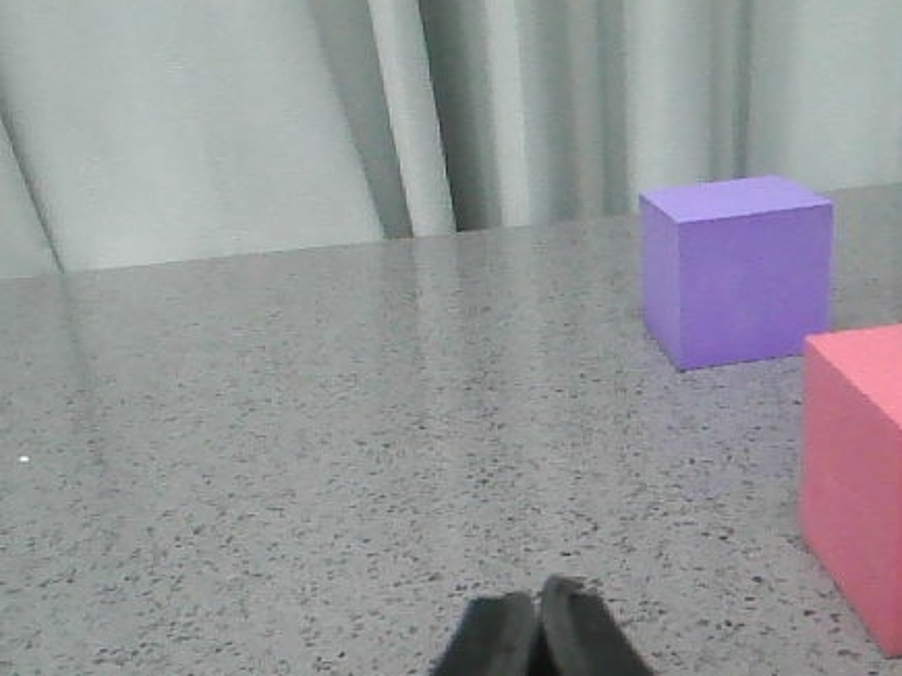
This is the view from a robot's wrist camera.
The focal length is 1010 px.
depth of the matte purple foam cube located at (735, 254)
A) 38 cm
B) 20 cm

A

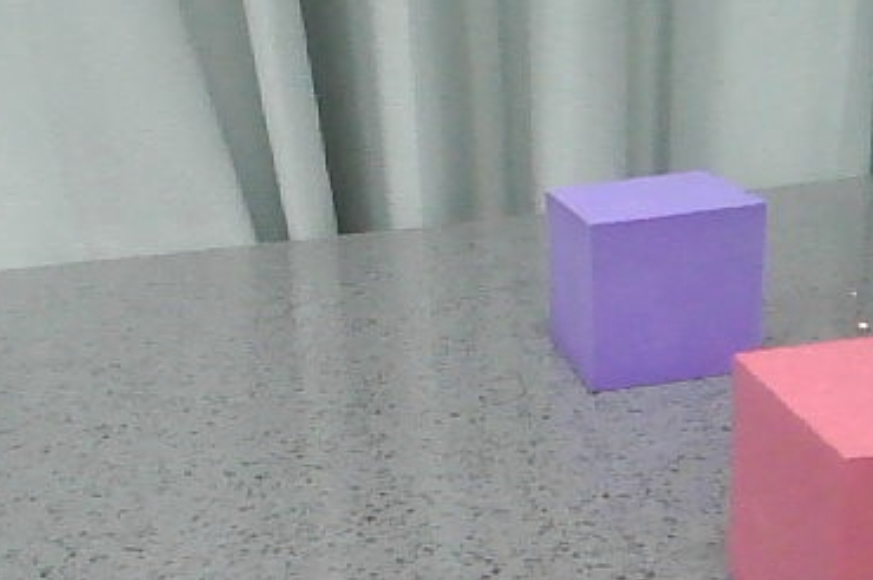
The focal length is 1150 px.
depth of the matte purple foam cube located at (654, 293)
A) 39 cm
B) 19 cm
C) 9 cm

A

